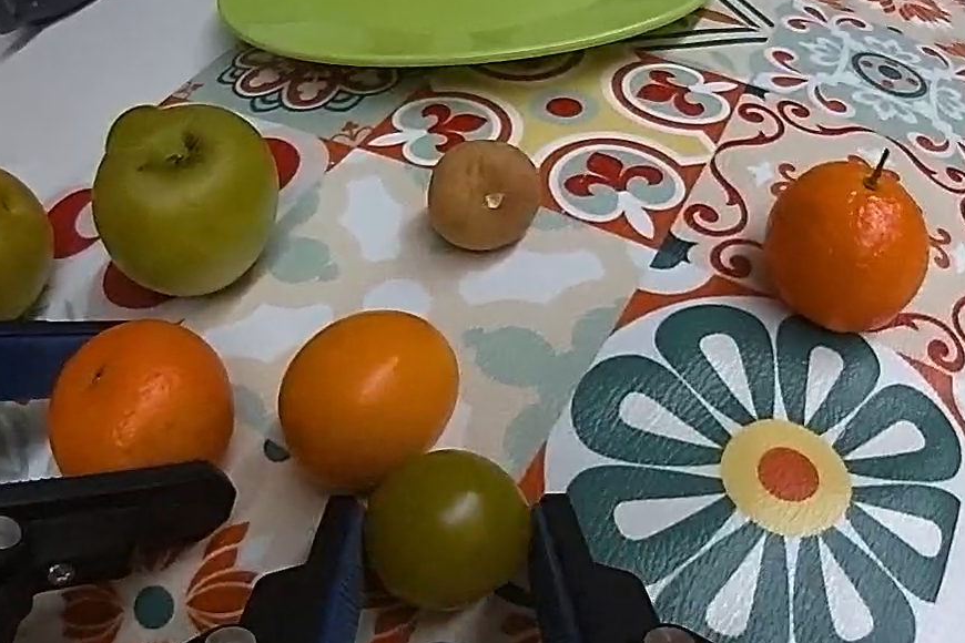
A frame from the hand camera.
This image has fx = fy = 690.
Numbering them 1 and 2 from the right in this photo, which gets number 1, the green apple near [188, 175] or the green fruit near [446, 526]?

the green fruit

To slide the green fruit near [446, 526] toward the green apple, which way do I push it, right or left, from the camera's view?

left

